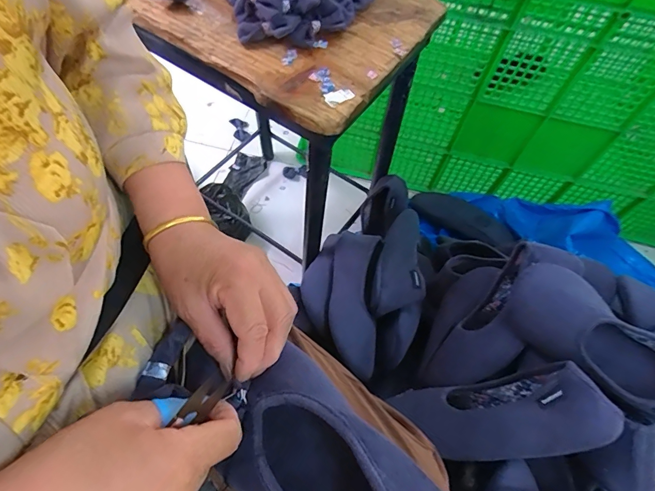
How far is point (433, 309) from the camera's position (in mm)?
642

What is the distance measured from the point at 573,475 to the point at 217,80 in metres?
0.628

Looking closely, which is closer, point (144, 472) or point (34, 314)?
point (34, 314)

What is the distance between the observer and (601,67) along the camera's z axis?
0.682m

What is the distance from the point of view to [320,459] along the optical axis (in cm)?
27.9

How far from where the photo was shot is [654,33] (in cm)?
61.7

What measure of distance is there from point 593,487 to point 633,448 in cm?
6.2

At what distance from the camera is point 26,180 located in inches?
6.71

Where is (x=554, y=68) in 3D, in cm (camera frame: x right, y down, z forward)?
(40.2, -31.4, 71.2)

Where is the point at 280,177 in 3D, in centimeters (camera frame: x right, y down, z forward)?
(-12.4, -17.7, 103.5)

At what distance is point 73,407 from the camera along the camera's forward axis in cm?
24.5

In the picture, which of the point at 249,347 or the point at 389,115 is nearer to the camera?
the point at 249,347

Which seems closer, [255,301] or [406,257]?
[255,301]

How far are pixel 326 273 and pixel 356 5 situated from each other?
38.9 centimetres

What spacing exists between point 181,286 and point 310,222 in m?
0.362

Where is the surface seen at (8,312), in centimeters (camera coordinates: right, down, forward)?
(-13.1, 2.7, 16.0)

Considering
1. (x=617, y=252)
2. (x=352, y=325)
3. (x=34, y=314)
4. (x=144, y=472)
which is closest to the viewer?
(x=34, y=314)

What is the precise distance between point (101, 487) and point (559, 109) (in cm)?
88.3

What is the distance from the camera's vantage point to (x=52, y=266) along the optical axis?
17.8cm

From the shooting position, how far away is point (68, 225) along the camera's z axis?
0.613 feet

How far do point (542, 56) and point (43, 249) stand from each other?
31.15 inches

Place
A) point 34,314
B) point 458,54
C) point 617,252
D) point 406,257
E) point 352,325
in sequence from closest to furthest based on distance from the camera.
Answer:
point 34,314
point 352,325
point 406,257
point 458,54
point 617,252

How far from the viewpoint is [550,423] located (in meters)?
0.421
